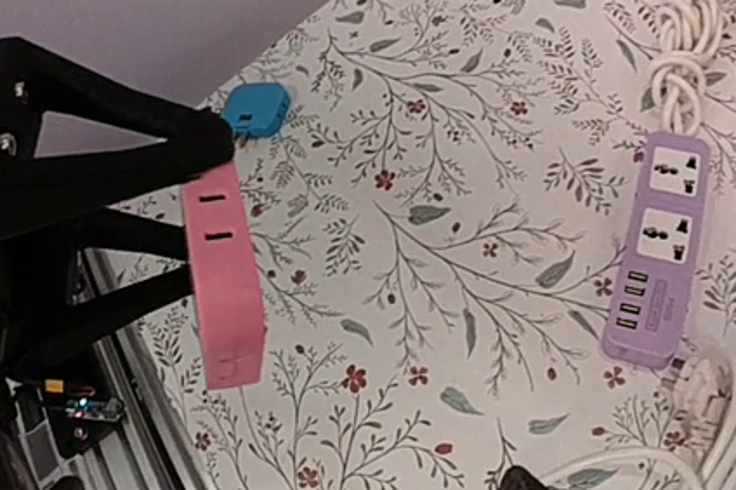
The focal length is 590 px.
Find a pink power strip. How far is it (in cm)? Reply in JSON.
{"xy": [221, 249], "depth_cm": 15.8}
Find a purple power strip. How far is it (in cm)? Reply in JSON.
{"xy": [653, 287], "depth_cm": 31.2}
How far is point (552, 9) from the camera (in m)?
0.486
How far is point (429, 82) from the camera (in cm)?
50.7
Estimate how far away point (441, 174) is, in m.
0.455
